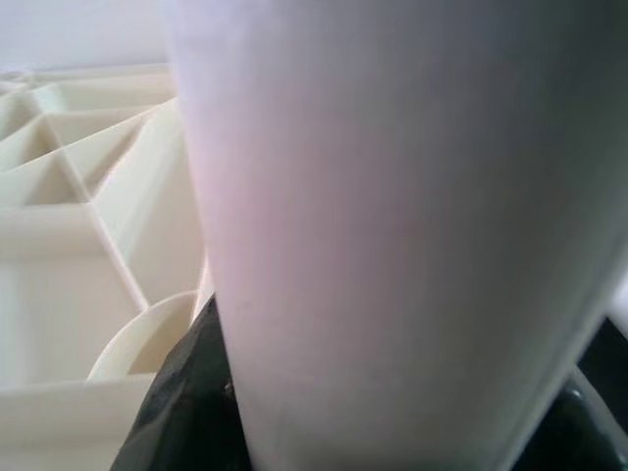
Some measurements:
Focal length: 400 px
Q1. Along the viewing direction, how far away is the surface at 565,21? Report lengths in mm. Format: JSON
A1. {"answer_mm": 41}

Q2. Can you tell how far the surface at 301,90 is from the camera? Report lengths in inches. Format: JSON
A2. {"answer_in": 1.9}

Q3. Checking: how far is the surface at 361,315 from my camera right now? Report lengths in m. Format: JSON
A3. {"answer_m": 0.054}

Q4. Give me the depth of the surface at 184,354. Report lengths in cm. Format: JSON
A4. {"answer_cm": 6.5}

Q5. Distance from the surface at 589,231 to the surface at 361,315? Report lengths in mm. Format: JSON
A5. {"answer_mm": 32}

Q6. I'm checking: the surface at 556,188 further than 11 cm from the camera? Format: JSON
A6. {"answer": false}

